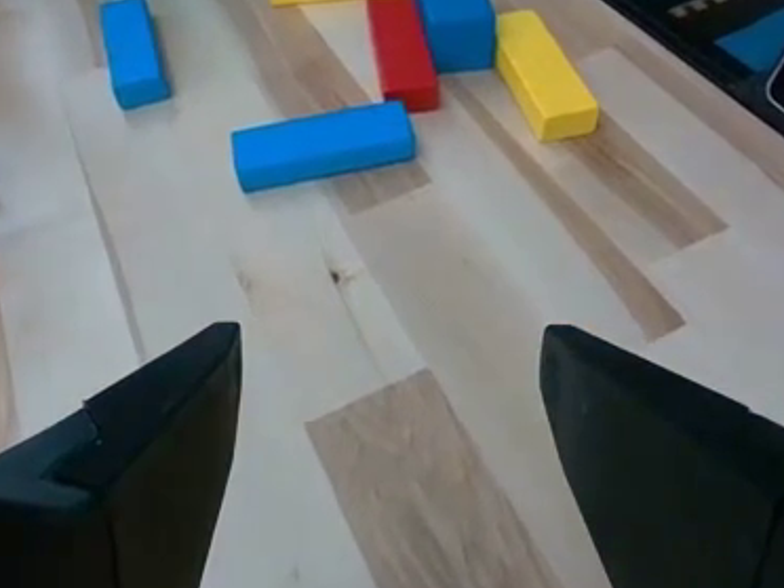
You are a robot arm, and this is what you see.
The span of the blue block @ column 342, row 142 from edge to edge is 1.0 inches.
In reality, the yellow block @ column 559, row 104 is 1.1 inches wide.
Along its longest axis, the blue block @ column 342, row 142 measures 2.9 inches.
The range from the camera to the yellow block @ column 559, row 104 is 11.3 inches.
